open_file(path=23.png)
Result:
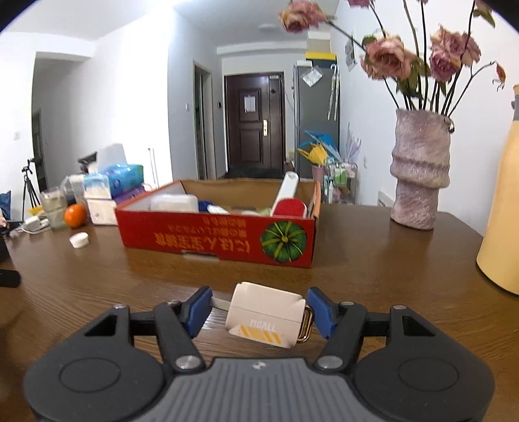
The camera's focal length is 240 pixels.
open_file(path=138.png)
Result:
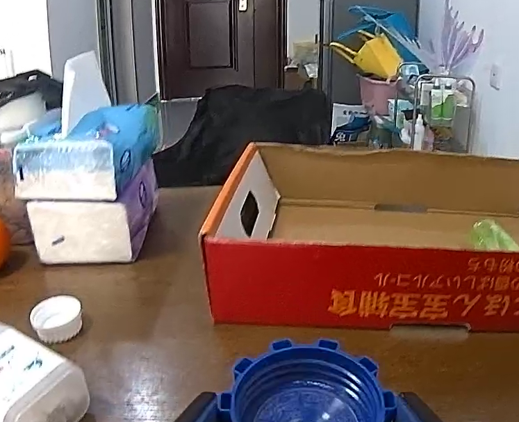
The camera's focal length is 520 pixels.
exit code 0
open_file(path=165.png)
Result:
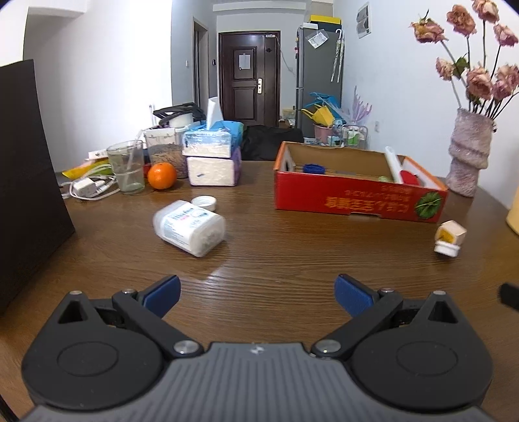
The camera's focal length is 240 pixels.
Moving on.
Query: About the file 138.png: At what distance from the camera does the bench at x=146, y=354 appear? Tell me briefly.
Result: About 345 millimeters from the camera.
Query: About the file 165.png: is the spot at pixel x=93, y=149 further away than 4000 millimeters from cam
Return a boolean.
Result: false
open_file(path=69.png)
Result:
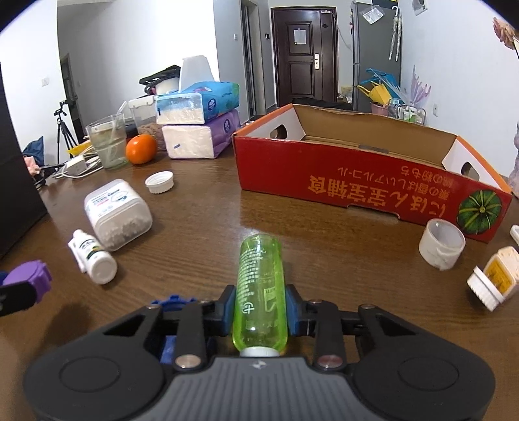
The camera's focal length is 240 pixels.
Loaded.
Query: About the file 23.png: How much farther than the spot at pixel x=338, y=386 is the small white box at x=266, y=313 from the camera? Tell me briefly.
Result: It's 76 millimeters farther away.
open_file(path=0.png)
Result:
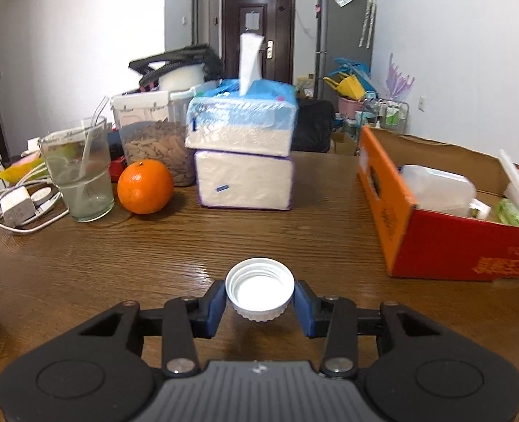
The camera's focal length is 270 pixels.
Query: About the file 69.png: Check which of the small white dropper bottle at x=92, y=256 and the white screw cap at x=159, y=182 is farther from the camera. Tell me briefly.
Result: The white screw cap is further.
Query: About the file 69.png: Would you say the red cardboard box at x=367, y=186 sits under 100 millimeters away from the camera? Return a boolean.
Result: false
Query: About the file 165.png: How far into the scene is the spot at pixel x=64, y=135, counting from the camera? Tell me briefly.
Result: I'd say 2570 millimeters.
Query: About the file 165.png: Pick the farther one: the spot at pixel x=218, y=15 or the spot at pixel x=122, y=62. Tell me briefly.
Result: The spot at pixel x=218, y=15, I'd say.
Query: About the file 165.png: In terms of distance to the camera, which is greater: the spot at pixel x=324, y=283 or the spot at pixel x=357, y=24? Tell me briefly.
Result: The spot at pixel x=357, y=24 is deeper.
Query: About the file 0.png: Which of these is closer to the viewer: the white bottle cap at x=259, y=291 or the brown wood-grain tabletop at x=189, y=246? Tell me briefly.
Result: The white bottle cap is nearer.
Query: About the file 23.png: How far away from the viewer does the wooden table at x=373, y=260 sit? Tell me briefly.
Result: It's roughly 325 millimeters from the lens.
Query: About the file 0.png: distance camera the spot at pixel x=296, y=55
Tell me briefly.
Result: Approximately 3811 millimeters.
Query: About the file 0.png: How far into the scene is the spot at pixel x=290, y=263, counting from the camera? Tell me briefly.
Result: Somewhere near 225 millimeters.
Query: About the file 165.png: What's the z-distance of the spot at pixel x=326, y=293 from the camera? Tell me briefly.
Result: I'd say 252 millimeters.
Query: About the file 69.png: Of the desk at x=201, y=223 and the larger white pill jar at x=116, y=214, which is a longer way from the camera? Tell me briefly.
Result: The desk, I'd say.
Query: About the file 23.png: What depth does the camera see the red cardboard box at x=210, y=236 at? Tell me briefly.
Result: 324 millimeters.
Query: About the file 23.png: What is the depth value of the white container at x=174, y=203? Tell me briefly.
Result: Roughly 410 millimeters.
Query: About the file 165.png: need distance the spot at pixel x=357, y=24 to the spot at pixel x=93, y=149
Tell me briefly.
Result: That's roughly 3533 millimeters.
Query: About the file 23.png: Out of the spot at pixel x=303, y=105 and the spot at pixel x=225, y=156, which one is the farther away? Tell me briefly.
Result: That's the spot at pixel x=225, y=156.
